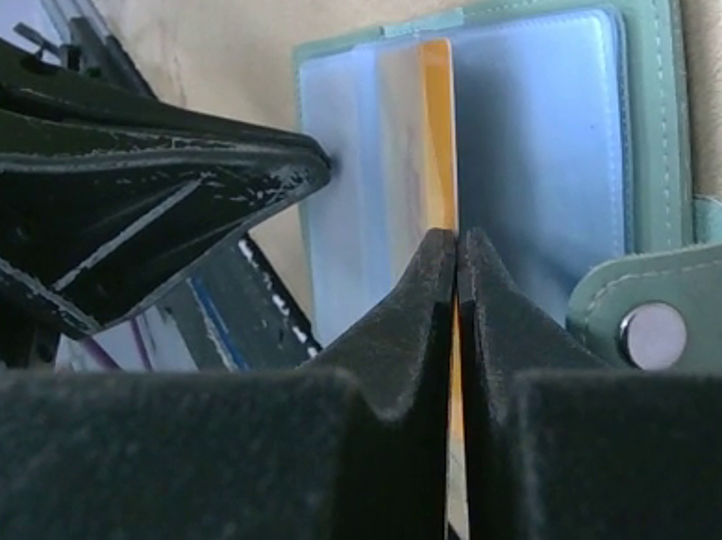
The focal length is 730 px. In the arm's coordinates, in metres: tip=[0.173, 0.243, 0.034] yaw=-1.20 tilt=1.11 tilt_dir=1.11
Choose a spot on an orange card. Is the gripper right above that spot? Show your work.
Orange card: at (437, 128)
Going straight down, the gripper lands at: (513, 230)
Error right in the image ≈ -0.012 m
Error up in the image ≈ 0.023 m
Image right, in the arm's axes = (cos(yaw), sin(yaw)) = (cos(-1.20), sin(-1.20)) = (0.362, -0.932)
Image up, in the arm's axes = (-sin(yaw), cos(yaw)) = (0.932, 0.362)
Move = error right × image right + error up × image up = -0.012 × (0.362, -0.932) + 0.023 × (0.932, 0.362) = (0.017, 0.020) m
New position = tip + move = (0.173, 0.243) + (0.017, 0.020) = (0.190, 0.263) m
Length of the move = √(0.017² + 0.020²) = 0.026 m
Lined up (within 0.02 m)? 0.026 ≥ 0.02, so no
